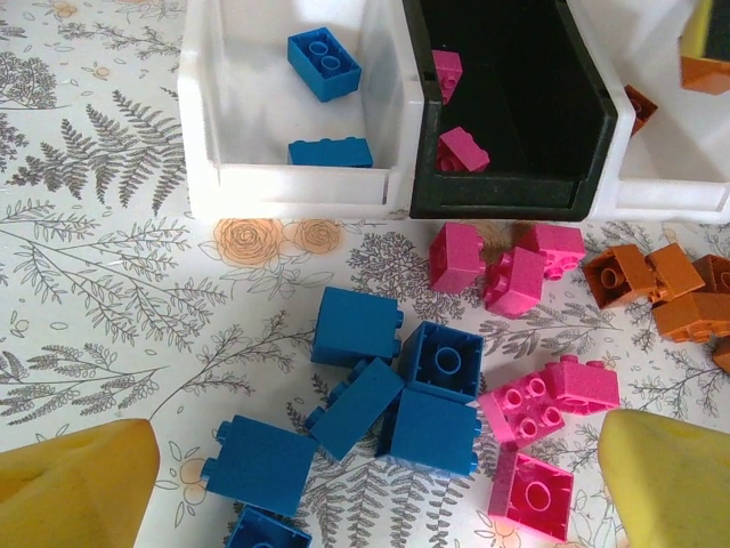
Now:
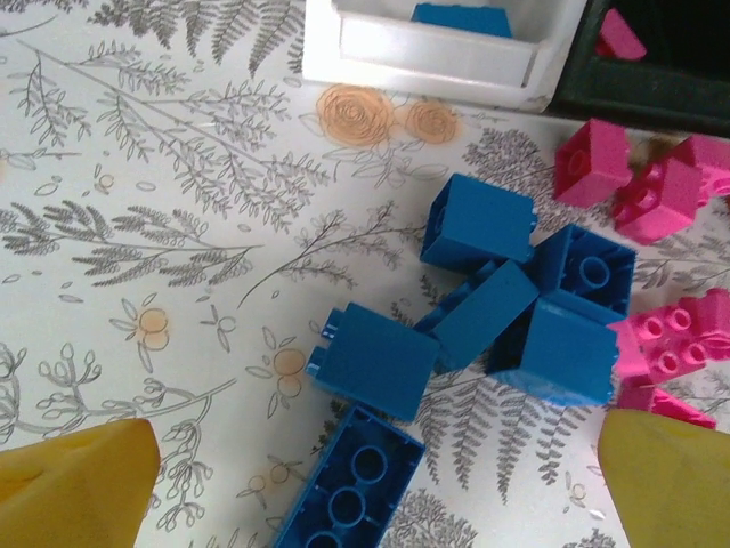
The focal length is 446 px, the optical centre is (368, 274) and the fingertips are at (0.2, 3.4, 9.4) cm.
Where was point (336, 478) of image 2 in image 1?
out of view
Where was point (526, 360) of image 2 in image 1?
[394, 446]
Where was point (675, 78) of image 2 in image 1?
[511, 181]
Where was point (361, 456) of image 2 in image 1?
out of view
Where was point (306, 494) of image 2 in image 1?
out of view
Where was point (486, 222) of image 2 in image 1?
[355, 326]
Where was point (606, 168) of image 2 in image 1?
[459, 264]
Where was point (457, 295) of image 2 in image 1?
[335, 393]
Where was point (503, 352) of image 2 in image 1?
[386, 436]
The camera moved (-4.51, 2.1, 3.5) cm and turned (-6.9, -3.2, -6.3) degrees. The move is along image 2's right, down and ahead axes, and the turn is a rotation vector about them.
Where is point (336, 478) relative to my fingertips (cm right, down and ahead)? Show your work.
In image 1: out of view, so can't triangulate
Estimated depth ≈ 15.9 cm
Right of the camera = (x − centre x) × depth ÷ focal length = (336 − 368) × 15.9 ÷ 446 = -1.1 cm
Down from the camera = (y − centre y) × depth ÷ focal length = (478 − 274) × 15.9 ÷ 446 = 7.3 cm
Offset = (right, down, depth) − fingertips = (-1.1, 7.3, 15.9) − (0.2, 3.4, 9.4) = (-1.3, 3.9, 6.5) cm
Would the fingertips close on that exact spot? no
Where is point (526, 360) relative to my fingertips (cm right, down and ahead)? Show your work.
In image 1: (394, 446)
Lens distortion: small
Corrected for the turn = (394, 446) rotated by (6.9, 3.2, 6.3) degrees = (402, 390)
Parallax in x = 402 − 526 = -124 px
Pixels from centre = 402 − 368 = 34 px
Depth = (focal length × move right − pixels from centre × move ahead) ÷ parallax = (446 × (-4.51) − 34 × 3.5) ÷ (-124) = (-2011.46 − 119) ÷ (-124) = -2130.46 ÷ (-124) = 17.2 cm
Right of the camera = (x − centre x) × depth ÷ focal length = (526 − 368) × 17.2 ÷ 446 = 6.1 cm
Down from the camera = (y − centre y) × depth ÷ focal length = (360 − 274) × 17.2 ÷ 446 = 3.3 cm
Offset = (right, down, depth) − fingertips = (6.1, 3.3, 17.2) − (0.2, 3.4, 9.4) = (5.9, -0.1, 7.8) cm
Would the fingertips close on that exact spot? no
